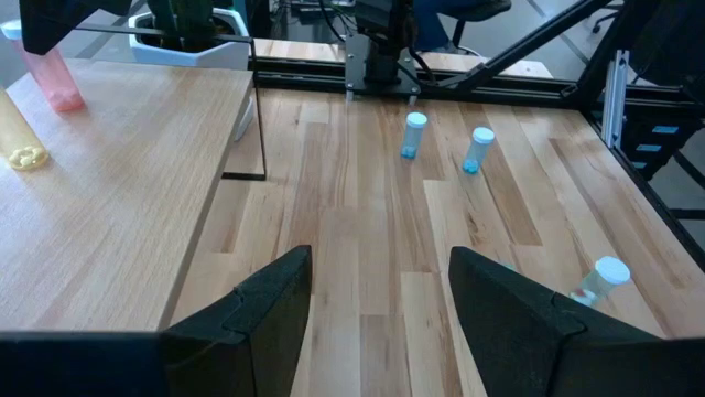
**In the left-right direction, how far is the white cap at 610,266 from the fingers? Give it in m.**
0.230 meters right

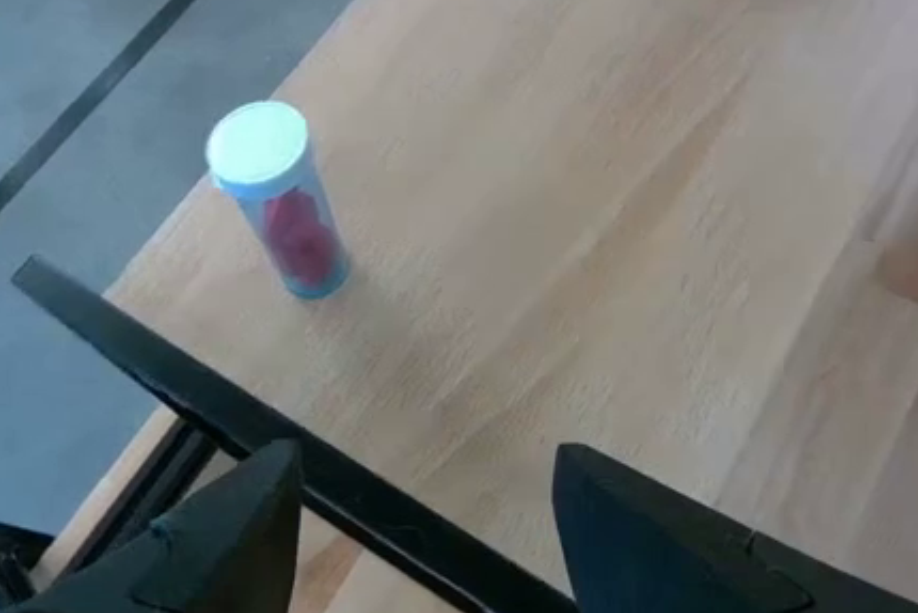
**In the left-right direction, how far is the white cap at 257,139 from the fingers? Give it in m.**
0.040 meters left

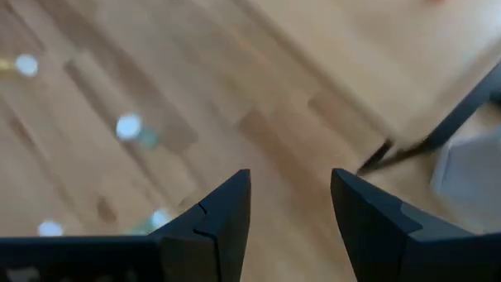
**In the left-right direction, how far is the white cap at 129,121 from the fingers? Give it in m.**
0.207 meters left

